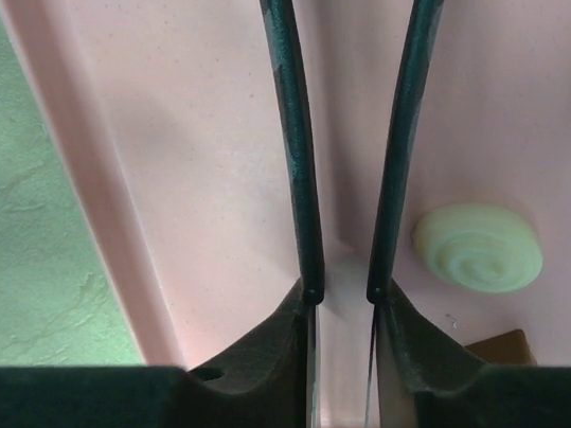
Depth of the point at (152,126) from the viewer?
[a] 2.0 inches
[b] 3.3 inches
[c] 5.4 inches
c

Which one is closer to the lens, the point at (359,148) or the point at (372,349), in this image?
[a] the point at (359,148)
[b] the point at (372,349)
a

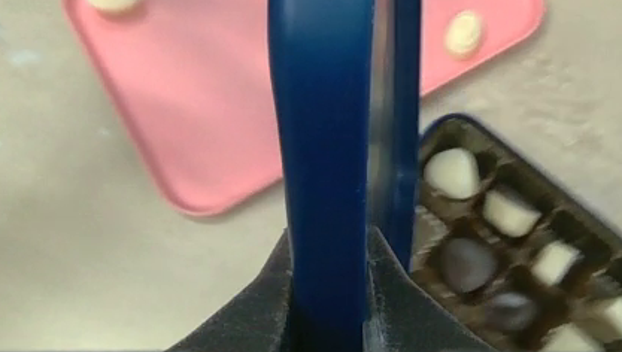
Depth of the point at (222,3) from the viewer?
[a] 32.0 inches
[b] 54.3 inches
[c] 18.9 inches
c

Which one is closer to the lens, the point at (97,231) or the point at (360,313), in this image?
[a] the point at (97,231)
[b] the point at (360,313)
b

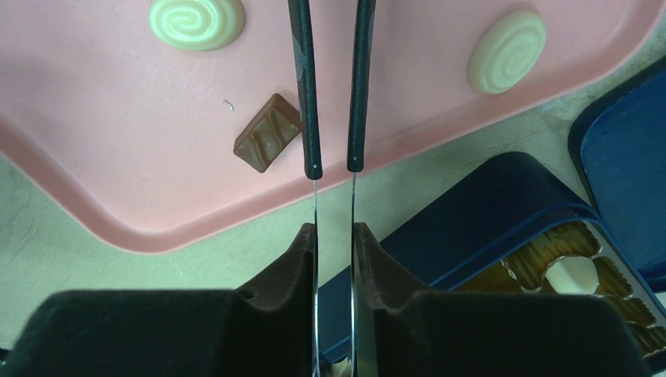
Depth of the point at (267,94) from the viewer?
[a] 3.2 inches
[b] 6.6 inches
b

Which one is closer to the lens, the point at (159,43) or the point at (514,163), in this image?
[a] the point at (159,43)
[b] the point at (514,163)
a

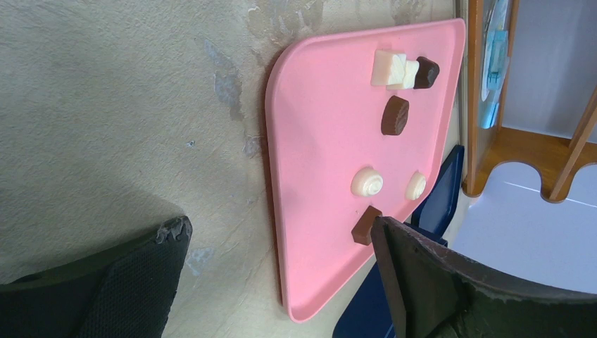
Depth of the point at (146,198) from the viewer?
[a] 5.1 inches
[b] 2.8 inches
a

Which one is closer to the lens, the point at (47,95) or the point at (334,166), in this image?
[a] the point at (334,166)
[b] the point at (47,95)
b

